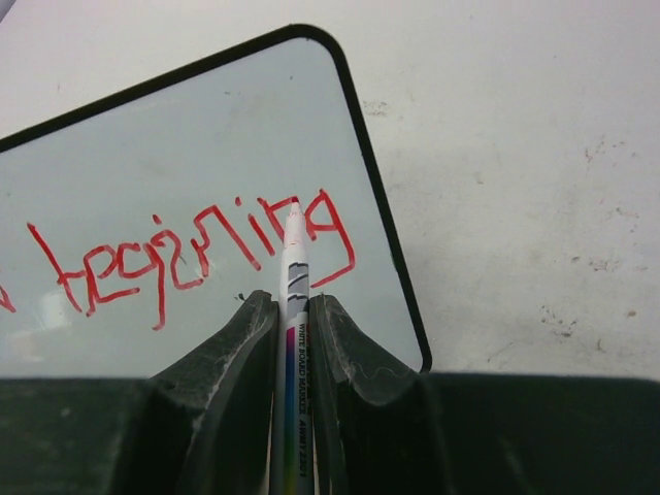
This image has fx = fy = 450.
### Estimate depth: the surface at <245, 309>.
It's 0.120 meters away.

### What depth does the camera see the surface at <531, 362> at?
The depth is 0.285 meters.

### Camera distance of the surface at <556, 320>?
0.293 meters.

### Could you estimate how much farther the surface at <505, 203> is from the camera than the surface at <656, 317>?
Depth difference is 0.054 meters.

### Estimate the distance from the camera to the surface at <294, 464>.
The depth is 0.100 meters.

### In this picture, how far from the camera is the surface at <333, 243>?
0.230 meters.

